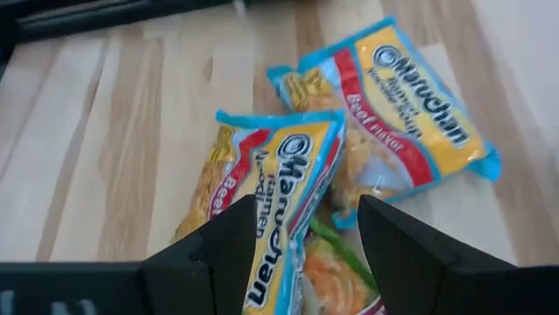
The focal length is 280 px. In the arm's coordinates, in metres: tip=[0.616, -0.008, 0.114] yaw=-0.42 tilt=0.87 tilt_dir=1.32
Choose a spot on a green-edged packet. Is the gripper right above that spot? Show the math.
Green-edged packet: pixel (327, 257)
Going straight down, the gripper lands at: (321, 245)
Error right in the image ≈ 0.003 m
Error up in the image ≈ -0.007 m
Image right, in the arm's axes = (cos(yaw), sin(yaw)) = (cos(-0.42), sin(-0.42)) = (0.913, -0.408)
Image up, in the arm's axes = (-sin(yaw), cos(yaw)) = (0.408, 0.913)
Move = error right * image right + error up * image up = 0.003 * (0.913, -0.408) + (-0.007) * (0.408, 0.913) = (0.000, -0.008) m
Target = tip + move = (0.616, -0.008) + (0.000, -0.008) = (0.616, -0.016) m
Distance to move = sqrt(0.000^2 + (-0.008)^2) = 0.008 m
Lined up (within 0.02 m)? 0.008 < 0.02, so yes
